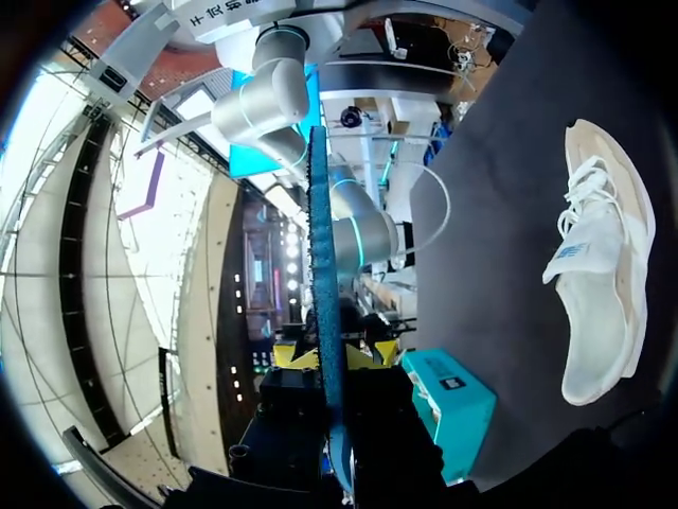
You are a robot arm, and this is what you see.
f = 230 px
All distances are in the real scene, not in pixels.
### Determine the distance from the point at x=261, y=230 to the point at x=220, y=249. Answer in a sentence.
My estimate is 137 cm.

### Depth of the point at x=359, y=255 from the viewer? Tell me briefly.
About 42 cm.

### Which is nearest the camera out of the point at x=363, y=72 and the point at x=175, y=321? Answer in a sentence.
The point at x=363, y=72 is closer to the camera.

